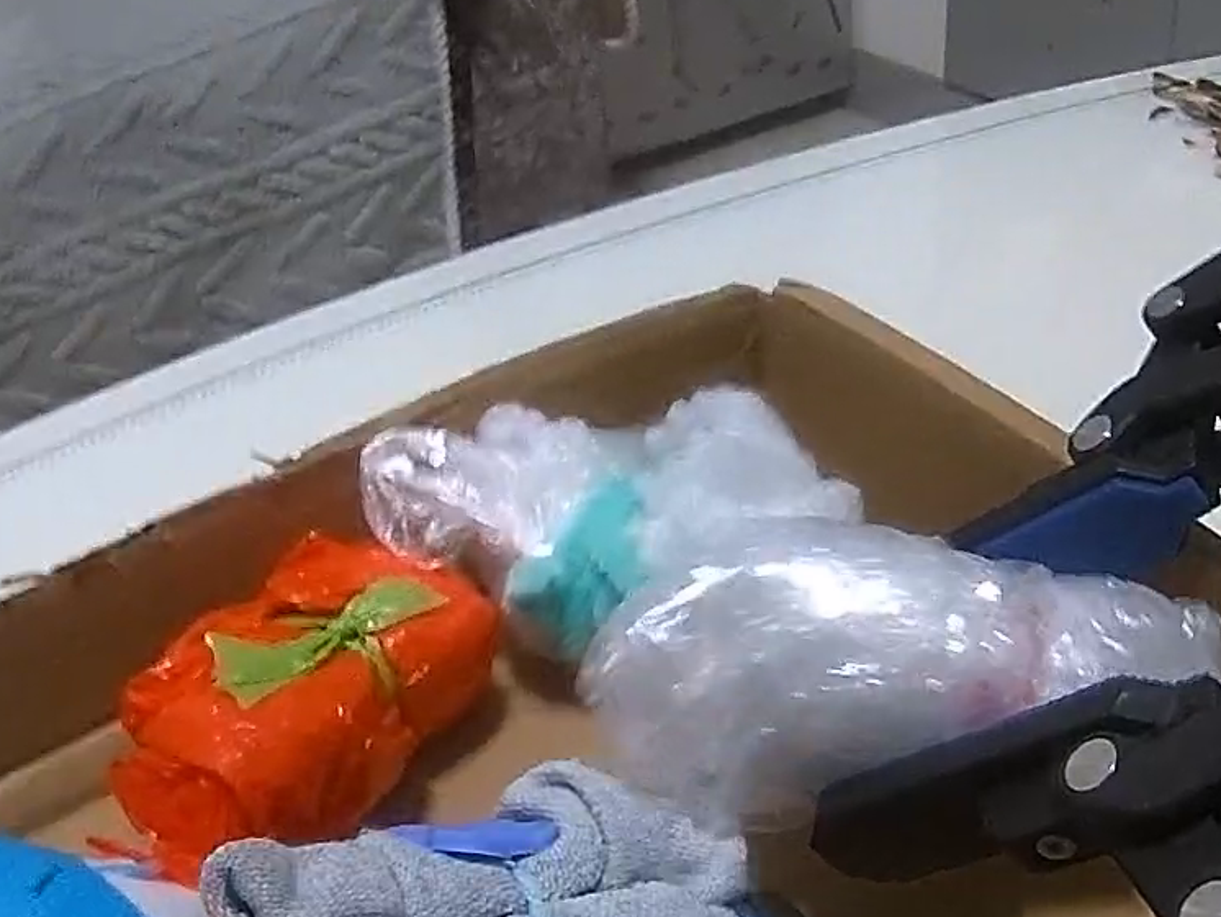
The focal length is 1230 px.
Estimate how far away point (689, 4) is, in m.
1.315
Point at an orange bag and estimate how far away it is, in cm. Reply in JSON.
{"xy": [283, 713], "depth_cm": 17.0}
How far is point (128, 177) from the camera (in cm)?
88.2
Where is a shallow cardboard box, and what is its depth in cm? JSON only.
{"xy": [856, 387], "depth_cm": 22.2}
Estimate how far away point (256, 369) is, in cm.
32.0
